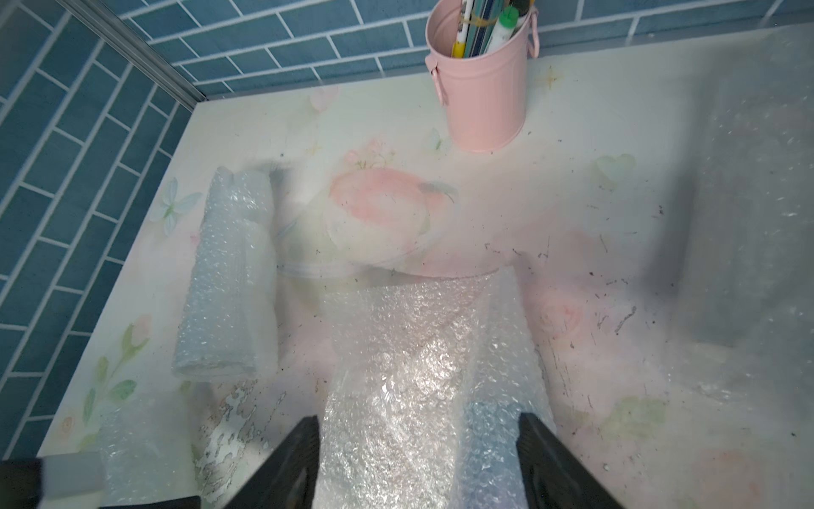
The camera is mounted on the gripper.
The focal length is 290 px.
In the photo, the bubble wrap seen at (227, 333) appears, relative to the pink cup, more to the left.
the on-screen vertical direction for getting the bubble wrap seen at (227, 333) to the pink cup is up
